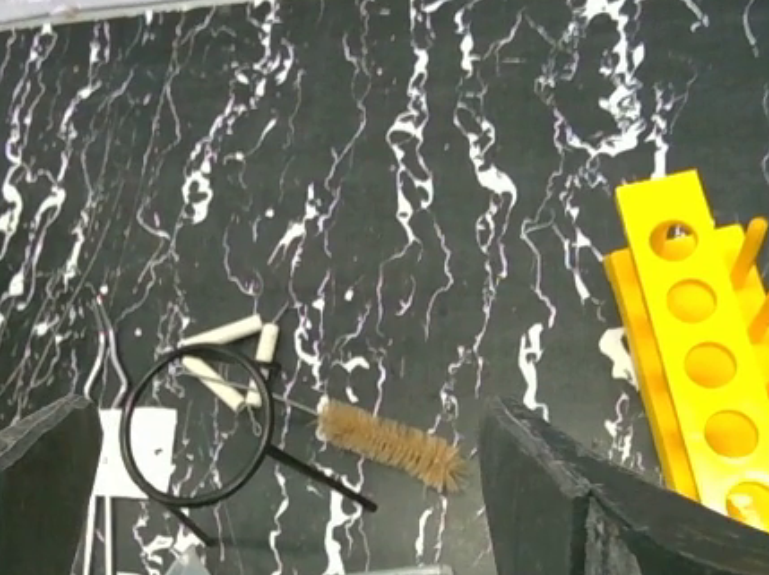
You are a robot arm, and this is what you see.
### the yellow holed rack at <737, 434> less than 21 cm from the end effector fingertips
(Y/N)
N.

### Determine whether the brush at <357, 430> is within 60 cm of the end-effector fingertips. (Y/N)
Y.

